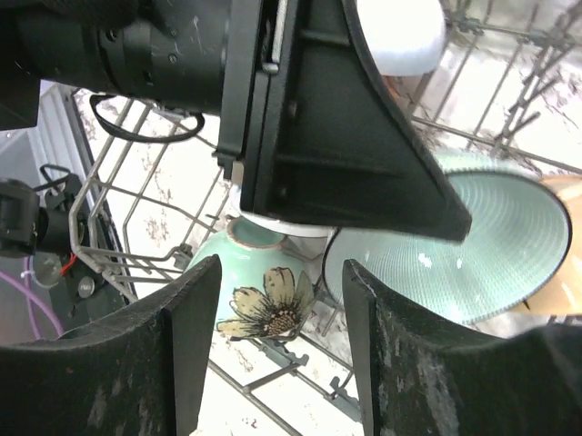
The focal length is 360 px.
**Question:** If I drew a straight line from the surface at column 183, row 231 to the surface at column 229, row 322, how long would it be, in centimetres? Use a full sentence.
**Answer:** The distance separating the surface at column 183, row 231 and the surface at column 229, row 322 is roughly 22.8 cm.

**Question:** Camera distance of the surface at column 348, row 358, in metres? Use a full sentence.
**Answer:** Along the camera's viewing axis, the surface at column 348, row 358 is 0.364 m out.

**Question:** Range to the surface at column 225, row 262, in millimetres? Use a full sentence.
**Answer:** Looking through the camera, the surface at column 225, row 262 is about 280 mm away.

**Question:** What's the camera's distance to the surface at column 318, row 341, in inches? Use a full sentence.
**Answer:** From the viewpoint of this photo, the surface at column 318, row 341 is 14.9 in away.

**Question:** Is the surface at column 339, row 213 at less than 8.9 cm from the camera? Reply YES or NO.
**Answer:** NO

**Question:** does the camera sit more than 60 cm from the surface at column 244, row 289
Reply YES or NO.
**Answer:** NO

